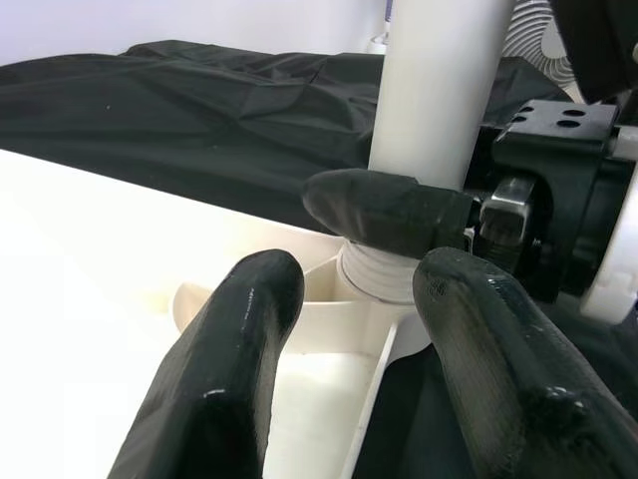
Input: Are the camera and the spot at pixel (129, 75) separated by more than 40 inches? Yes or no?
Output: No.
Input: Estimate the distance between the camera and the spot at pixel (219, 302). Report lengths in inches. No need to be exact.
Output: 3 inches.
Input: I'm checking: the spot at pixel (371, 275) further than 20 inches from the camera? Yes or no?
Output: No.
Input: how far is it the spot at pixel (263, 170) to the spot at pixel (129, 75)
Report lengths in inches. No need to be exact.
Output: 10 inches.
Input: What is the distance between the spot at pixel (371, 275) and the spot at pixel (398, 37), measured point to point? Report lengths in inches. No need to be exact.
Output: 3 inches.
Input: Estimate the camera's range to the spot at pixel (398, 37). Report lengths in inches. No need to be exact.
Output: 5 inches.
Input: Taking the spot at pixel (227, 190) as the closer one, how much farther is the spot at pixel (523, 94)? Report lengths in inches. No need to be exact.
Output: 6 inches.
